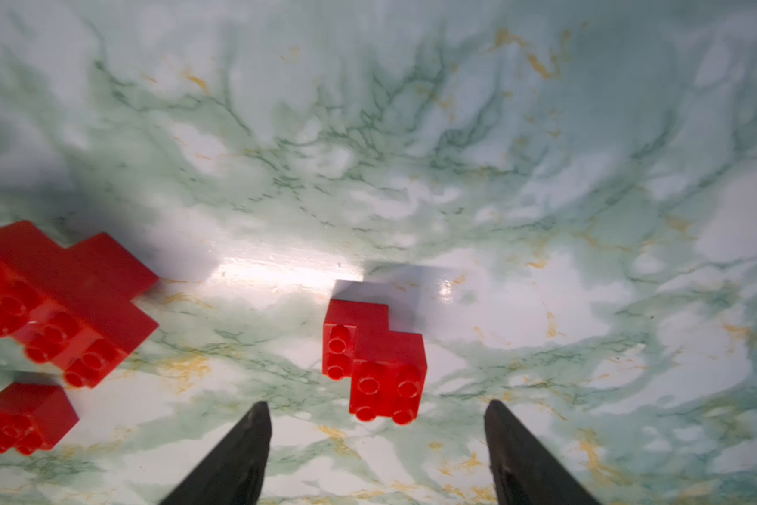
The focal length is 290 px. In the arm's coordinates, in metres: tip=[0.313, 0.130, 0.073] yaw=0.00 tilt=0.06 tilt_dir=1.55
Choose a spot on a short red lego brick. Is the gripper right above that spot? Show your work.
Short red lego brick: pixel (28, 415)
Where the gripper would land: (368, 369)
Gap right in the image ≈ -0.194 m
Gap up in the image ≈ -0.061 m
Image right, in the arm's axes = (cos(yaw), sin(yaw)) = (cos(0.00), sin(0.00)) = (1.000, 0.000)
Image up, in the arm's axes = (-sin(yaw), cos(yaw)) = (0.000, 1.000)
Move = gap right * image right + gap up * image up = -0.194 * (1.000, 0.000) + (-0.061) * (0.000, 1.000) = (-0.194, -0.061) m
New position = tip + move = (0.313, 0.130) + (-0.194, -0.061) = (0.119, 0.069) m
Length of the move = sqrt((-0.194)^2 + (-0.061)^2) = 0.203 m
Lined up (within 0.02 m)? 0.203 >= 0.02, so no
